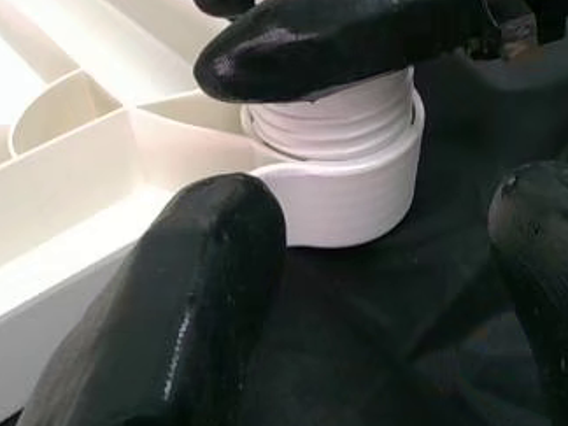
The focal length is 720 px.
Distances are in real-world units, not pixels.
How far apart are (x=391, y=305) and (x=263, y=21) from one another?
3.07 inches

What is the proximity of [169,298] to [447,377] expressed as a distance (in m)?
0.115

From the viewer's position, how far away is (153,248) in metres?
0.076

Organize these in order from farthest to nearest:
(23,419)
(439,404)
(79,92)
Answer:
1. (79,92)
2. (439,404)
3. (23,419)

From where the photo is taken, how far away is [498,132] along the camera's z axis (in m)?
0.235

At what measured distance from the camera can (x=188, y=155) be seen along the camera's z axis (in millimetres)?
197

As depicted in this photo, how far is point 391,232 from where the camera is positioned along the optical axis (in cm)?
20.3

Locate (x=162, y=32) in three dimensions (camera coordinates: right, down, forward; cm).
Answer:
(-4.3, -6.4, 25.4)

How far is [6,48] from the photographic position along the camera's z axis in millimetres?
279

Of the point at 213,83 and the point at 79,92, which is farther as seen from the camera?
the point at 79,92

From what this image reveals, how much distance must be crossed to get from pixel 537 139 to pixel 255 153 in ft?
0.329

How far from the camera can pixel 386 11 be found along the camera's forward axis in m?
0.148

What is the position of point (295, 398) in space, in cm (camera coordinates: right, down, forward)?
(0.3, 4.2, 16.8)

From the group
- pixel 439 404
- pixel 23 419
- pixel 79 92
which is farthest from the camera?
pixel 79 92

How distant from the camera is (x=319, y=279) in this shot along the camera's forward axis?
0.191 metres

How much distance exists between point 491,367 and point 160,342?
4.90 inches

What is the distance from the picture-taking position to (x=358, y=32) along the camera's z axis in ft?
0.490

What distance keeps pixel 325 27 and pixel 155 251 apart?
0.088m

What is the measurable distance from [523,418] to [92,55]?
0.184 meters

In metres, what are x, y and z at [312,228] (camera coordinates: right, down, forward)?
(0.008, 0.004, 0.196)

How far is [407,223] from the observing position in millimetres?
205

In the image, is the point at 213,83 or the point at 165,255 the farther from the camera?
the point at 213,83

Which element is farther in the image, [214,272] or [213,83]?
[213,83]
